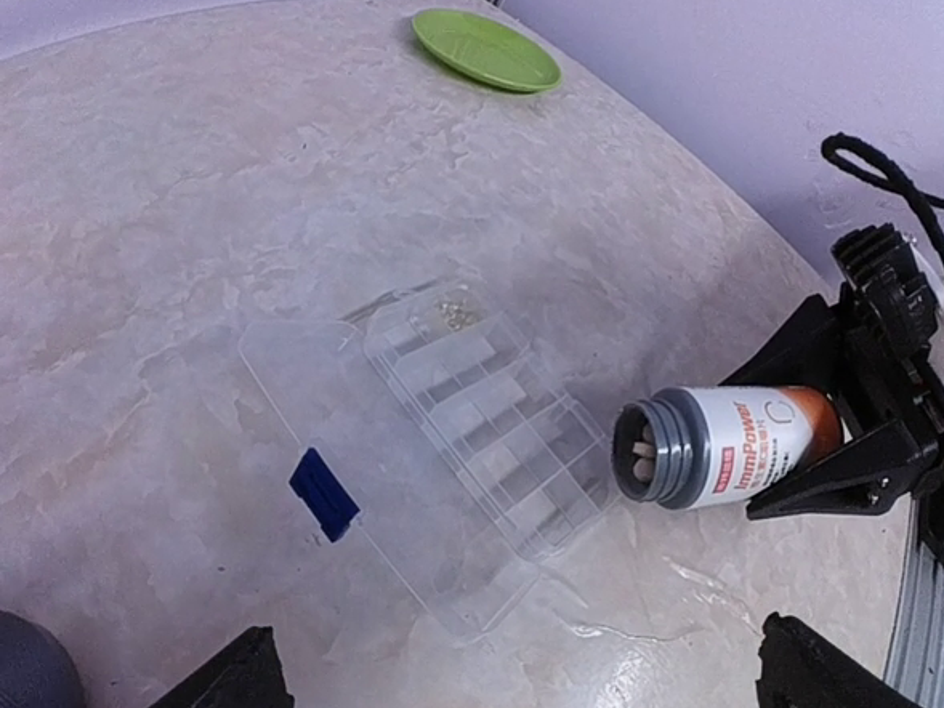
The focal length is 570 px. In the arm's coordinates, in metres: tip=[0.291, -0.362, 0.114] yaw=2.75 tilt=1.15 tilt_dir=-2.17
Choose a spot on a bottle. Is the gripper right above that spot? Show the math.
Bottle: pixel (696, 447)
Where the gripper would land: (392, 700)
Error right in the image ≈ 0.095 m
Error up in the image ≈ 0.090 m
Image right, in the arm's axes = (cos(yaw), sin(yaw)) = (cos(2.75), sin(2.75)) = (-0.924, 0.382)
Image up, in the arm's axes = (-sin(yaw), cos(yaw)) = (-0.382, -0.924)
Move = error right × image right + error up × image up = 0.095 × (-0.924, 0.382) + 0.090 × (-0.382, -0.924) = (-0.122, -0.047) m
New position = tip + move = (0.291, -0.362) + (-0.122, -0.047) = (0.169, -0.409) m
Distance to move = √((-0.122)² + (-0.047)²) = 0.131 m
Lined up (within 0.02 m)? 0.131 ≥ 0.02, so no
